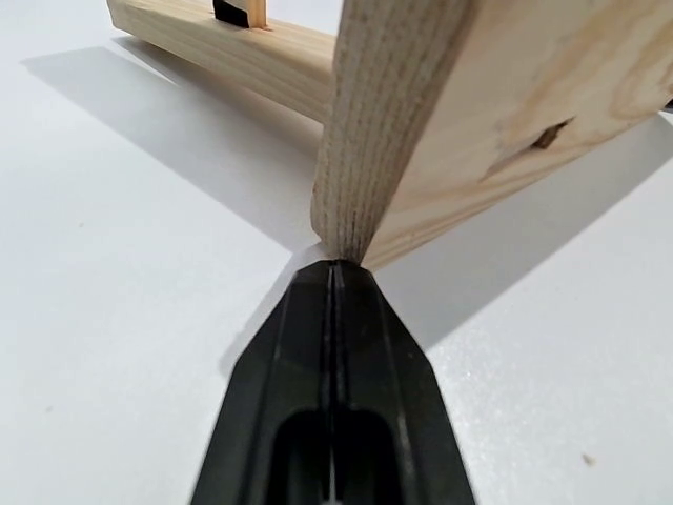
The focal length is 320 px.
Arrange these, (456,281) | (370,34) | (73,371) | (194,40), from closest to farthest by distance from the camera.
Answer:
1. (370,34)
2. (73,371)
3. (456,281)
4. (194,40)

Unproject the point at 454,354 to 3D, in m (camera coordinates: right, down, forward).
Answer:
(0.034, 0.027, 0.091)

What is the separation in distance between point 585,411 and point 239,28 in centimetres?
17.9

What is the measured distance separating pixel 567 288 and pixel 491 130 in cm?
7.0

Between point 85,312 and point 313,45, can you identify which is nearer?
point 85,312

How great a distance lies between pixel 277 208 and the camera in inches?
4.81

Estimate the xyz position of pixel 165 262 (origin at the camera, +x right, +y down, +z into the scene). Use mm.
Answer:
(-54, 1, 102)

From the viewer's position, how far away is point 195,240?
0.108m

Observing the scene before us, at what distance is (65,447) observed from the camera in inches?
2.81

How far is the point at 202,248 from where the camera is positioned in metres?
0.106

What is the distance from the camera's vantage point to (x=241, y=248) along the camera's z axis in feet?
0.354

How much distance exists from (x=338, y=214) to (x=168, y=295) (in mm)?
56

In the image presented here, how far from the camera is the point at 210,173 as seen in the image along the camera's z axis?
0.431 feet

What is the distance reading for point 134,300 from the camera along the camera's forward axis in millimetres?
93

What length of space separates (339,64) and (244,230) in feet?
0.222

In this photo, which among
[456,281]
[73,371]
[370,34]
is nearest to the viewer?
[370,34]

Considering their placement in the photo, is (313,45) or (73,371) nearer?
(73,371)

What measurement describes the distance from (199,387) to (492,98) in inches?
3.69

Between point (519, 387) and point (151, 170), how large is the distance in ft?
0.489

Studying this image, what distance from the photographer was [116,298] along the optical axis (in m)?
0.093

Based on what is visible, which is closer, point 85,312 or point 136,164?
point 85,312

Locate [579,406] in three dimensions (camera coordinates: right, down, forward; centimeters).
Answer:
(6.6, 3.9, 8.6)

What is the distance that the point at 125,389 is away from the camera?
7.9cm
